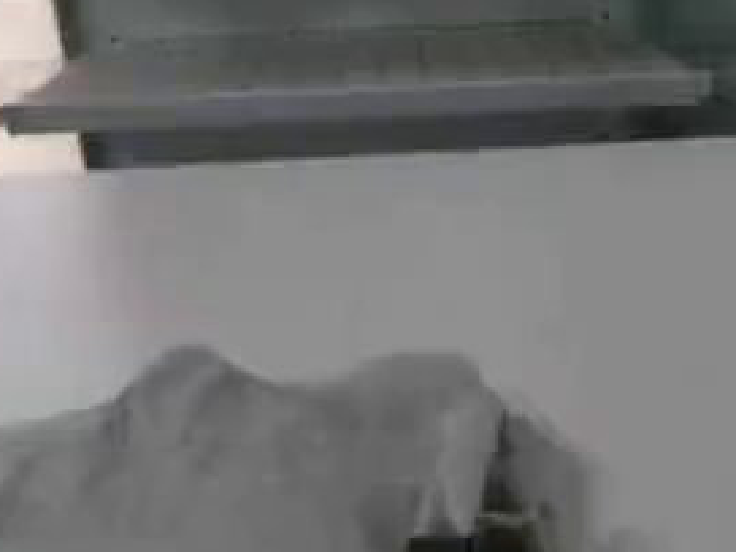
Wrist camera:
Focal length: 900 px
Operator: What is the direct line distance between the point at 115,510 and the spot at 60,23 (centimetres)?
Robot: 136.8
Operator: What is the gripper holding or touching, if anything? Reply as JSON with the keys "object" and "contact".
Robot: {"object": "grey fabric", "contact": "appears to be touching or holding it, but the view is too blurry to be sure"}
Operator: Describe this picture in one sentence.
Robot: A blurry view shows rumpled grey fabric on a pale, flat surface, with a grey ledge-like structure along the top and a dark object at the bottom edge.
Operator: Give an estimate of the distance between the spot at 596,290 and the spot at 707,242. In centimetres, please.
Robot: 8.6
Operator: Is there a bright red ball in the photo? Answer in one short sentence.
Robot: No, there is no bright red ball in the photo.
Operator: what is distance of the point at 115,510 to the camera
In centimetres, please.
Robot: 27.6
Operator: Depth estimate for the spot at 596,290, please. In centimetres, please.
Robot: 41.1
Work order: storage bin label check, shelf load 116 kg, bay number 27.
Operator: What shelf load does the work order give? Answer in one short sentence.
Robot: The work order gives a shelf load of 116 kg.
